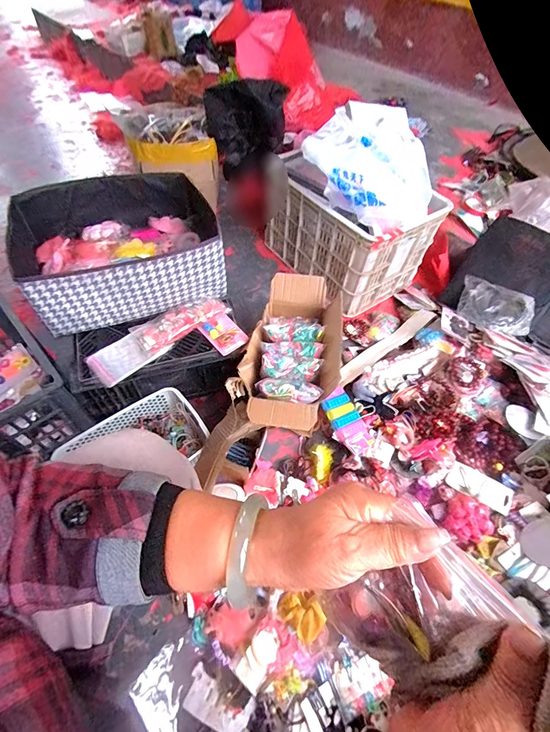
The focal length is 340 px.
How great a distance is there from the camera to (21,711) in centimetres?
19.0

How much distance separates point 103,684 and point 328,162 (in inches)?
39.40

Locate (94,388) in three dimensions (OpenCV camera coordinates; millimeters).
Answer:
(-390, 48, 730)

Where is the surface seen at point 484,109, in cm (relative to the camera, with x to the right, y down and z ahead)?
(104.3, -127.5, 168.0)

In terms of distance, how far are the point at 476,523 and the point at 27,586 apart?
0.760m

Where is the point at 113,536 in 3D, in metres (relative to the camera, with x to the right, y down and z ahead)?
(-0.110, 0.116, 0.229)

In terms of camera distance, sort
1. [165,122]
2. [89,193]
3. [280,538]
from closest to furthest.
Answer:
[280,538] < [89,193] < [165,122]

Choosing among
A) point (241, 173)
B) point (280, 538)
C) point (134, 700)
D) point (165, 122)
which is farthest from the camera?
point (241, 173)

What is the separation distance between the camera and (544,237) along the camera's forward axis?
1.100 meters

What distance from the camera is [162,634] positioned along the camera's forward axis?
0.632 m

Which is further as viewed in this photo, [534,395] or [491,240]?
[491,240]

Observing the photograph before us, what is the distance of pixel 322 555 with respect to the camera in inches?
8.05

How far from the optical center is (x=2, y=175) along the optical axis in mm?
1710

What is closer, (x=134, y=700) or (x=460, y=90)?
(x=134, y=700)

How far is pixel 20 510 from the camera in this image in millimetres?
242

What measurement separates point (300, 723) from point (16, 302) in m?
1.320

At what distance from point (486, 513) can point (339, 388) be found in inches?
15.97

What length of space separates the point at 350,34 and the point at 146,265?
238.5 cm

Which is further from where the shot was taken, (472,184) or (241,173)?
(241,173)

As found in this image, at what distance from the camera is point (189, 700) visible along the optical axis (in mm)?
584

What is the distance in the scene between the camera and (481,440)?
31.67 inches

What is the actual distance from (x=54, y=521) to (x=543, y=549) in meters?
0.835

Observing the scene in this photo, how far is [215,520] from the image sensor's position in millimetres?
238
